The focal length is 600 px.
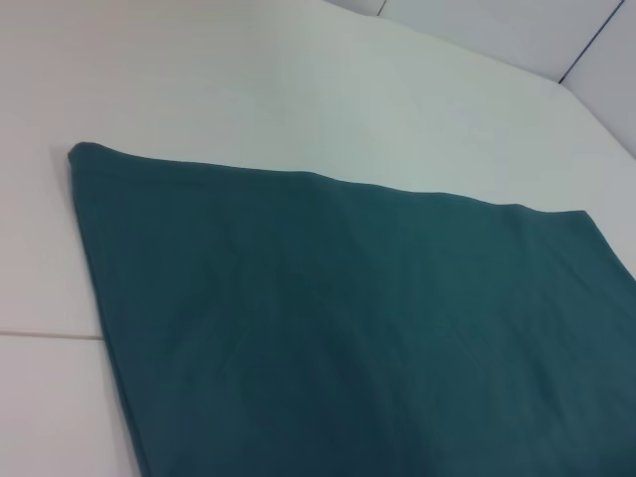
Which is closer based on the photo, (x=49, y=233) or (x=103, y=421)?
(x=103, y=421)

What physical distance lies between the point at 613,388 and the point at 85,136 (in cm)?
41.0

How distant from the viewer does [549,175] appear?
700mm

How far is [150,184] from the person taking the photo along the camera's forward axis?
38.6 centimetres

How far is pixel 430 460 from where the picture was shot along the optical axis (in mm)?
325

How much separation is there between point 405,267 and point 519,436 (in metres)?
0.136

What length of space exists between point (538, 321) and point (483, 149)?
260 mm

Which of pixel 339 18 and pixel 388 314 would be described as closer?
pixel 388 314

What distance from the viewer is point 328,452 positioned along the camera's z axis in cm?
30.1

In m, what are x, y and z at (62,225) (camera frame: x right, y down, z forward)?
(-0.137, -0.010, 0.337)

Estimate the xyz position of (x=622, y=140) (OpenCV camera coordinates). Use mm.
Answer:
(463, -152, 910)

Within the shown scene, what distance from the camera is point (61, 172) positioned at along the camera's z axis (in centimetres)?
36.5

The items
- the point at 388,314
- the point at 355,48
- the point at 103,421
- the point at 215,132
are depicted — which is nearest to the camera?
the point at 103,421

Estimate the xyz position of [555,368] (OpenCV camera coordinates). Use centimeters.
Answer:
(17.3, 8.9, 43.4)

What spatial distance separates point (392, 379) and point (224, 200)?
0.160 metres

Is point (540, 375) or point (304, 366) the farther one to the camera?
point (540, 375)

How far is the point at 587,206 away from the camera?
2.243 ft

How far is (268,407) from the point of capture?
30.5 centimetres

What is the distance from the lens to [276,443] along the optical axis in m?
0.292

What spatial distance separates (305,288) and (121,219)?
0.118 m

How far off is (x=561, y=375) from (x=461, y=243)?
127mm

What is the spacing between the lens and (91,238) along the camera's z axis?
335 mm

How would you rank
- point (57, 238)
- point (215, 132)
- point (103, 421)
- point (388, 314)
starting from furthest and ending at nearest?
1. point (215, 132)
2. point (388, 314)
3. point (57, 238)
4. point (103, 421)
